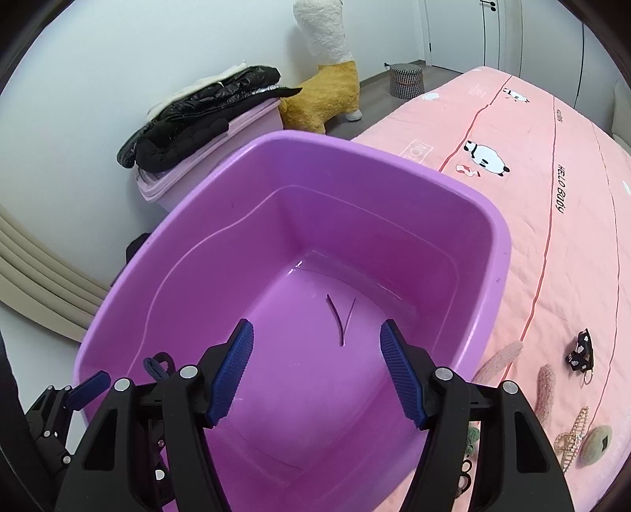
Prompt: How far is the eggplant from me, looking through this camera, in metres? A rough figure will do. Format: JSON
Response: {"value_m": null}

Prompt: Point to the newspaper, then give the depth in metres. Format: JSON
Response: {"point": null, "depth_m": null}

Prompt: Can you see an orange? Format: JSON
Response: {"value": false}

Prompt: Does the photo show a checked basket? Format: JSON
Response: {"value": true}

